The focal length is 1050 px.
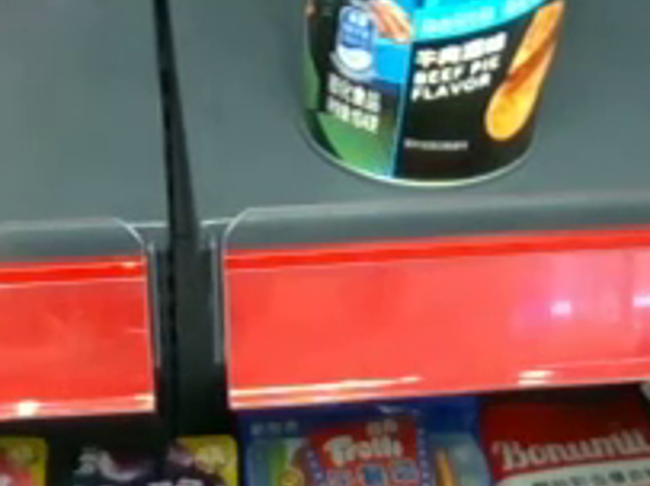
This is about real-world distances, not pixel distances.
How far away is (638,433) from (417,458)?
15.2 cm

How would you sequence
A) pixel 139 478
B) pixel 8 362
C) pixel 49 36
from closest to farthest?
pixel 8 362 < pixel 49 36 < pixel 139 478

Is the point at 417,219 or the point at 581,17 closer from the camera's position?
the point at 417,219

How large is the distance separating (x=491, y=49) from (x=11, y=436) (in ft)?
1.73

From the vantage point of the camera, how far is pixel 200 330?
263mm

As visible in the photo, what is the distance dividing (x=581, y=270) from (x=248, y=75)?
0.12m

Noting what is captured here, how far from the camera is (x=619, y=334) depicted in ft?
0.90

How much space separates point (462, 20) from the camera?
0.25 metres

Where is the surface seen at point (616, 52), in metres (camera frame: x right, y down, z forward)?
(0.091, -0.059, 0.344)

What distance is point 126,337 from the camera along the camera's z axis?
25.4cm

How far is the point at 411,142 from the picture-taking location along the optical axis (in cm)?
27.0

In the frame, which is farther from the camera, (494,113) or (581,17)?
(581,17)

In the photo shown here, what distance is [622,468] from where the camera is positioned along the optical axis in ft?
2.24

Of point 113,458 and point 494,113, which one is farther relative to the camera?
point 113,458

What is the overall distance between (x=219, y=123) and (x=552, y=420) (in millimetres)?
483

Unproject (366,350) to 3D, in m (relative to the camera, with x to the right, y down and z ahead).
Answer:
(0.010, 0.027, 0.264)

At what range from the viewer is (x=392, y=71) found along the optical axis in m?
0.26

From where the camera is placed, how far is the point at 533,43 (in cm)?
26.3

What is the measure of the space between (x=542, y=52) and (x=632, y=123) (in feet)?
0.17

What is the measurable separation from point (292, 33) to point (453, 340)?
0.410ft

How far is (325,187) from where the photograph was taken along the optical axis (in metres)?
0.28

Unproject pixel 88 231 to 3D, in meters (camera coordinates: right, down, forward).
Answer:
(-0.058, -0.002, 0.255)

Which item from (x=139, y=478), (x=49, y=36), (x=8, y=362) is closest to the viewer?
(x=8, y=362)
